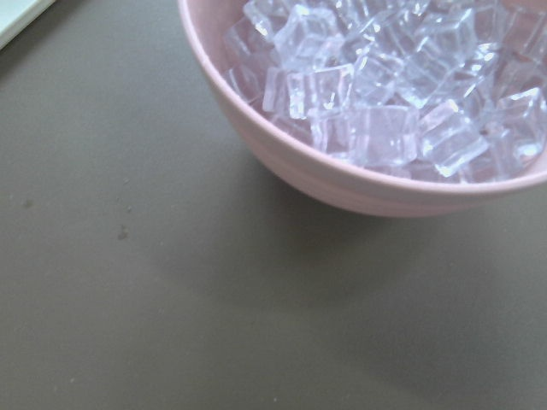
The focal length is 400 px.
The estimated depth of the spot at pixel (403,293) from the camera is 21 cm.
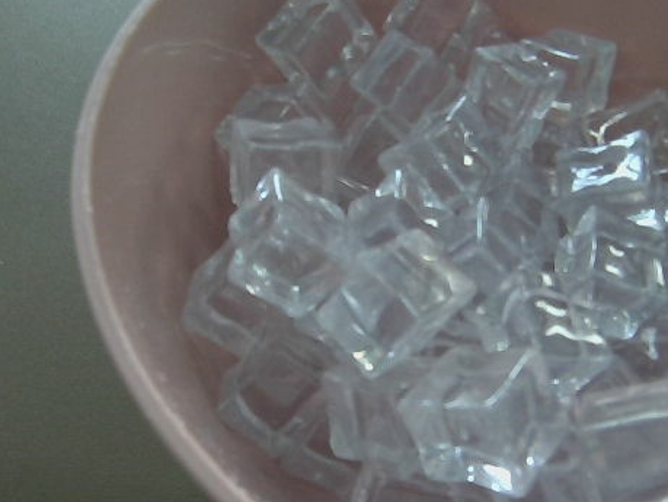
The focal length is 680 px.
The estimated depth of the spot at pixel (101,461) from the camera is 19 cm.
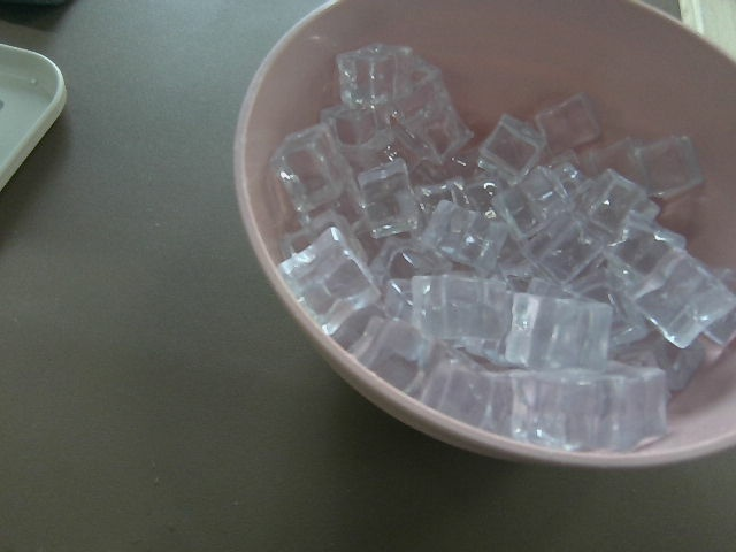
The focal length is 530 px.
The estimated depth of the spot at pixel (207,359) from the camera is 23 cm.
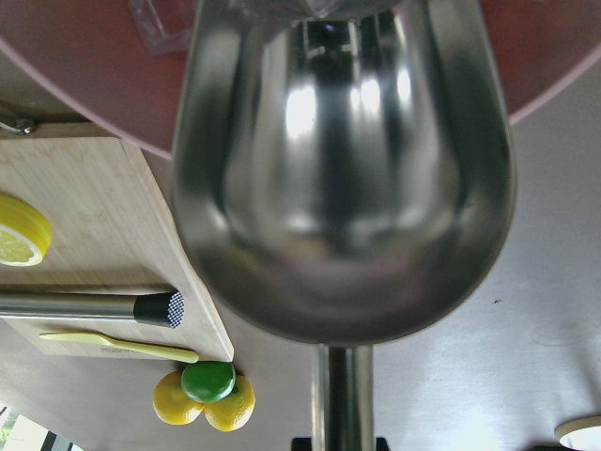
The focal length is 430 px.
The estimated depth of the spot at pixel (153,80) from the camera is 17 cm.
